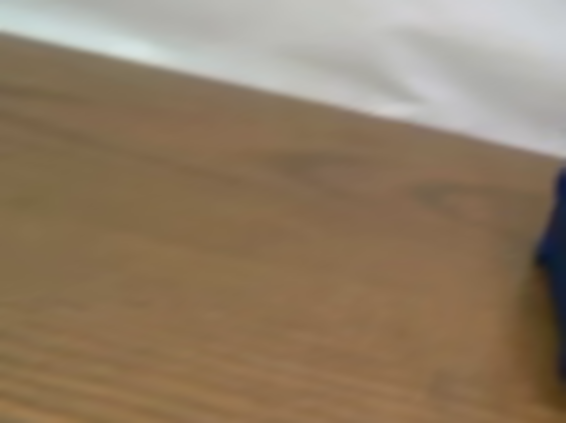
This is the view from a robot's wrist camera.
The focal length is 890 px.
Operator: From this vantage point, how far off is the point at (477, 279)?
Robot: 0.455 m
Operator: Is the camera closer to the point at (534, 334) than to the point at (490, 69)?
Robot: yes
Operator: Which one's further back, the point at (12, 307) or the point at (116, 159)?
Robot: the point at (116, 159)
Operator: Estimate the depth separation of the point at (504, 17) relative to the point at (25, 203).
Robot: 0.105 m
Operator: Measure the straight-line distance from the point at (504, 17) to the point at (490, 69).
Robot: 0.035 m
